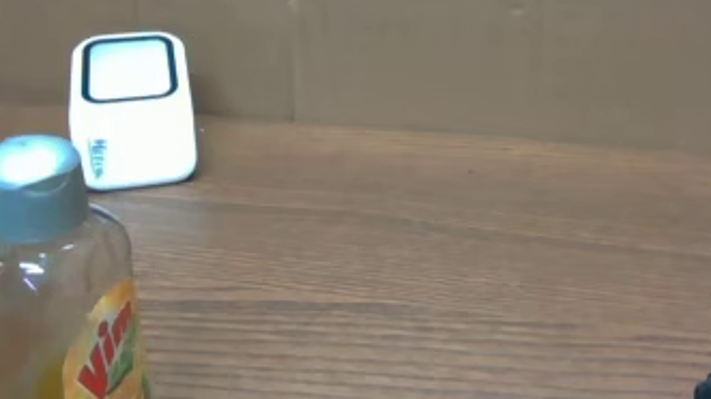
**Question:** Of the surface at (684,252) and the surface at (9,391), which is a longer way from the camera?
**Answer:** the surface at (684,252)

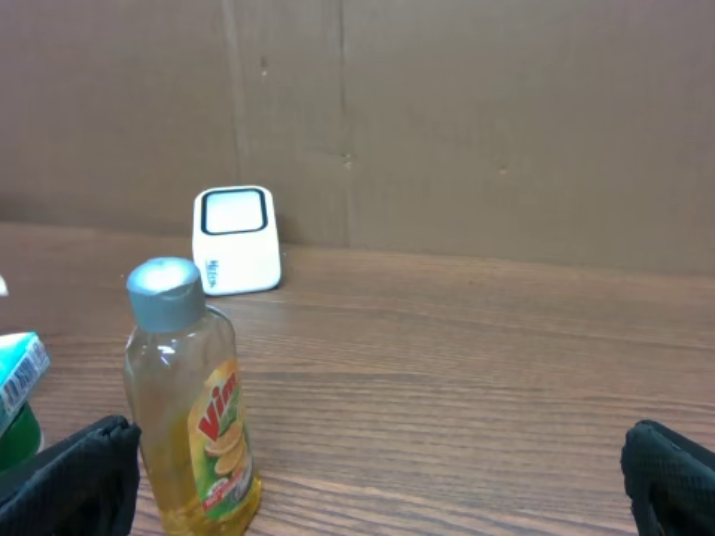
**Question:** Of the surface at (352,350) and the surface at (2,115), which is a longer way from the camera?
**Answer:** the surface at (2,115)

